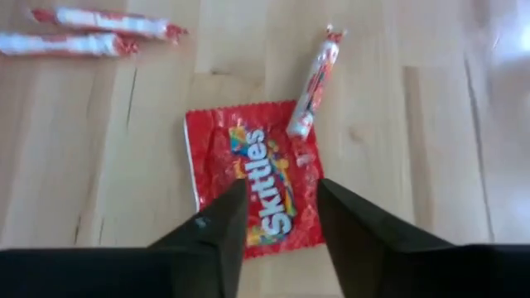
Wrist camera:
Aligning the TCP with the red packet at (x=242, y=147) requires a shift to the left.
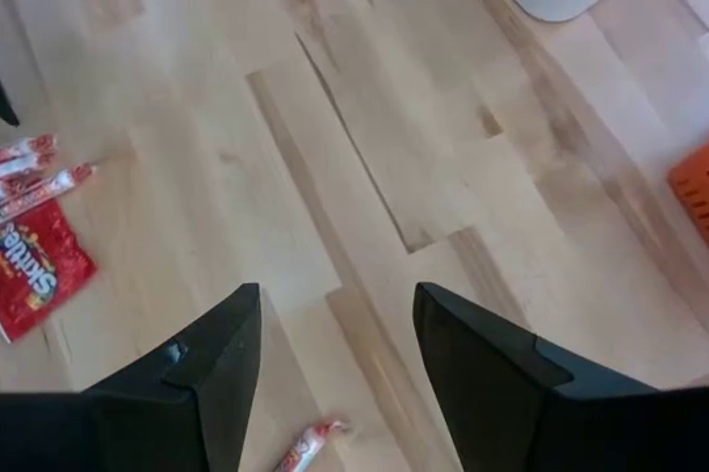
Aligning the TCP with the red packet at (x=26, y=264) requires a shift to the left.
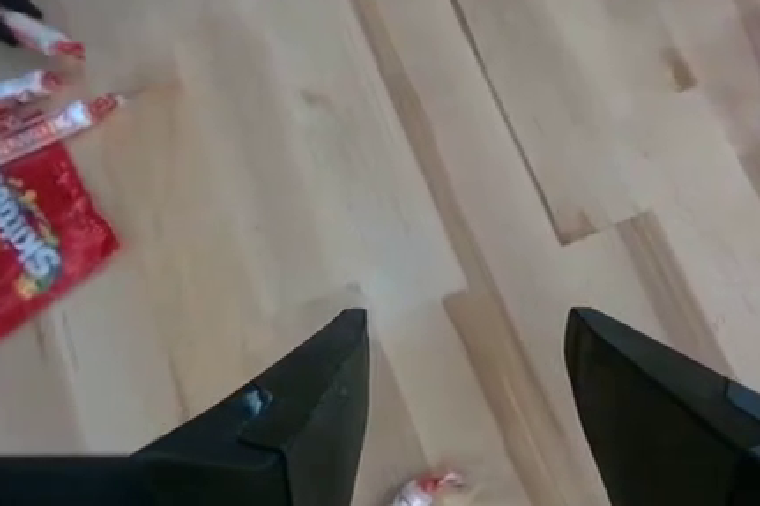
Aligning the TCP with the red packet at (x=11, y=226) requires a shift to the left.
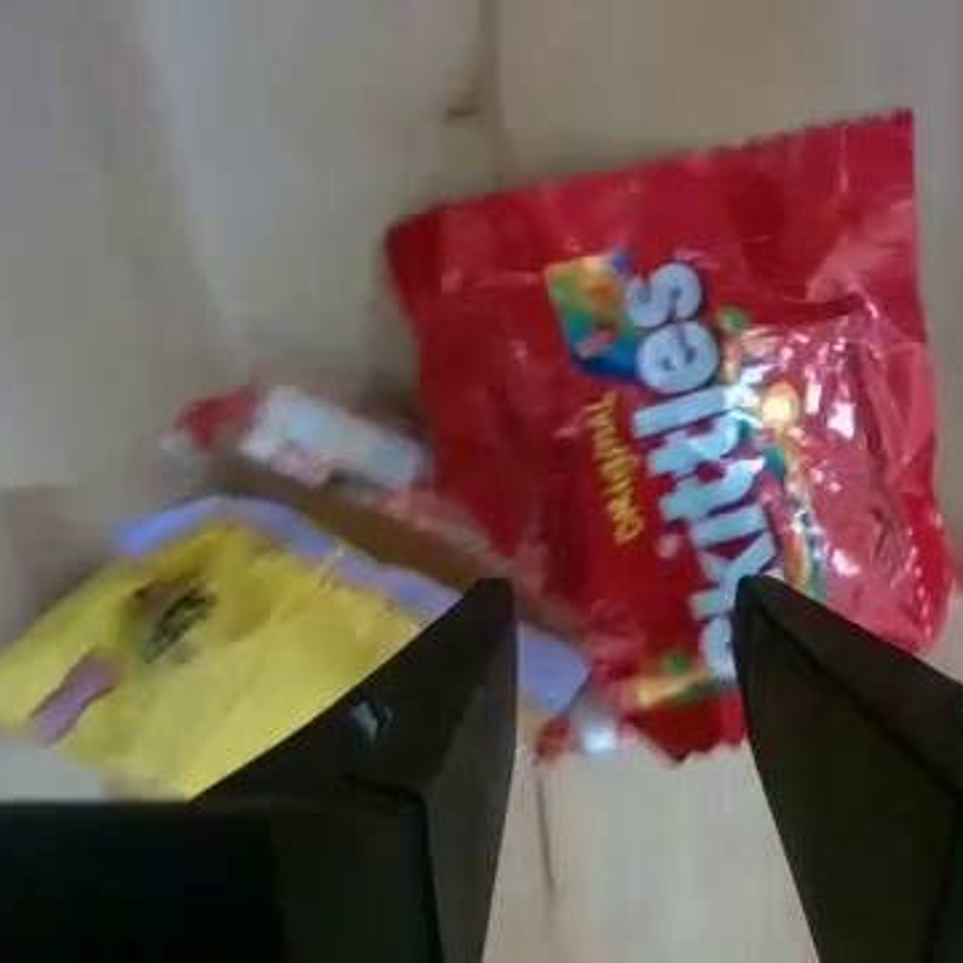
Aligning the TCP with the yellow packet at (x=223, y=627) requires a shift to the left.
